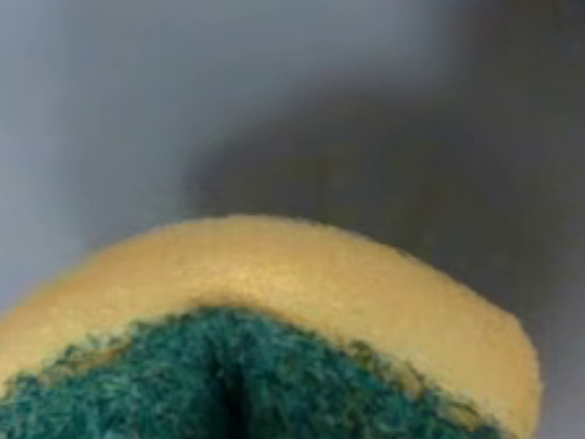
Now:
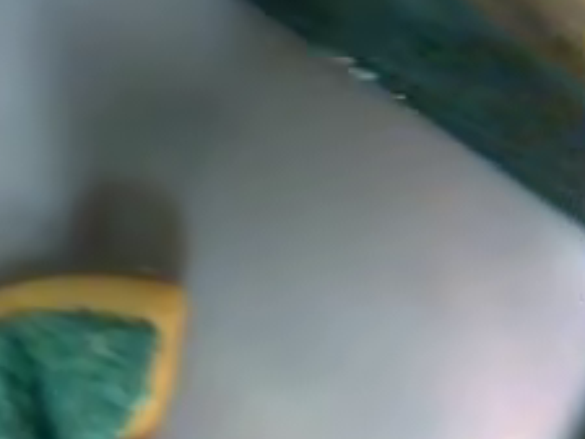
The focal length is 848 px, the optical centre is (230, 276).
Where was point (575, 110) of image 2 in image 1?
out of view
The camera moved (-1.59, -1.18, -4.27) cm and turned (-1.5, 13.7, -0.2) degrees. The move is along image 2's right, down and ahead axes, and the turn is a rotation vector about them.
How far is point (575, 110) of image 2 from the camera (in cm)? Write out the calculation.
Match in image 1: out of view, so can't triangulate
Depth ≈ 15.5 cm
